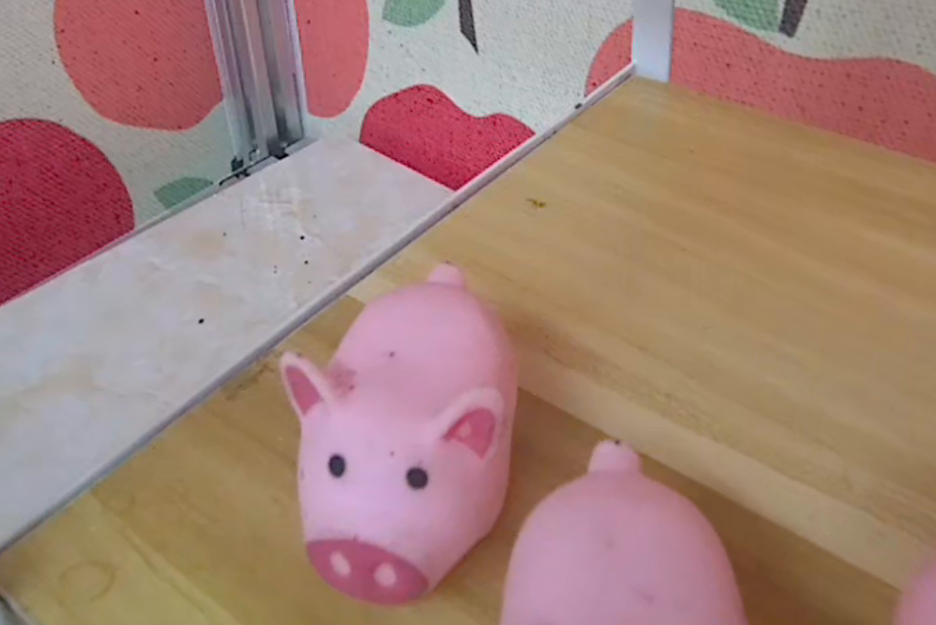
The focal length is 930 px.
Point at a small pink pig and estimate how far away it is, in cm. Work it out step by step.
Location: (406, 409)
Edge pixels: (388, 292), (429, 589)
Size in pixels = √((429 - 388)² + (589 - 292)²) = 300 px
Physical size ≈ 4.3 cm
Depth = focal length × physical size / size in pixels = 930 × 4.3 / 300 = 13.3 cm
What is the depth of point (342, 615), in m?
0.134
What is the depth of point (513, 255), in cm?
20.0
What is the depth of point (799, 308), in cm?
18.3
